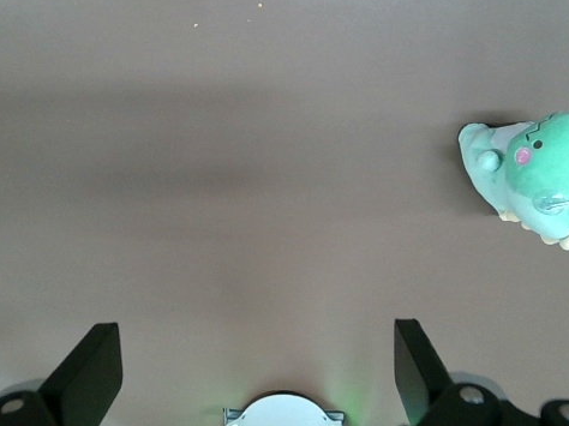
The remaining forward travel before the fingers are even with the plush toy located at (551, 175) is 26.7 centimeters.
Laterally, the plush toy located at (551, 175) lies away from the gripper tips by 25.8 centimeters to the right.
